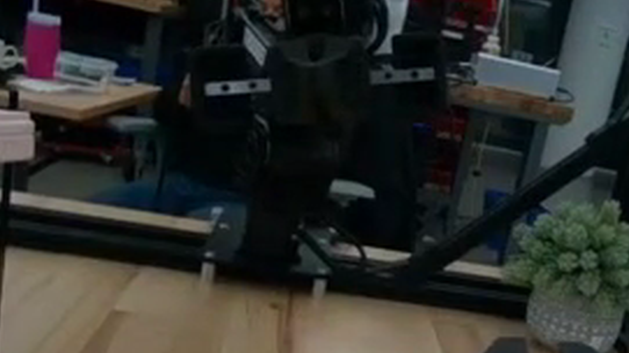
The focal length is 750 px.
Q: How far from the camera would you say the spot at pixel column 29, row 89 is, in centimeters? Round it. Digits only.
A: 238
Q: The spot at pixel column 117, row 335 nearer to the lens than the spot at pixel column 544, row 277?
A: yes
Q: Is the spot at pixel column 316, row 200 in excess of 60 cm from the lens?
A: yes
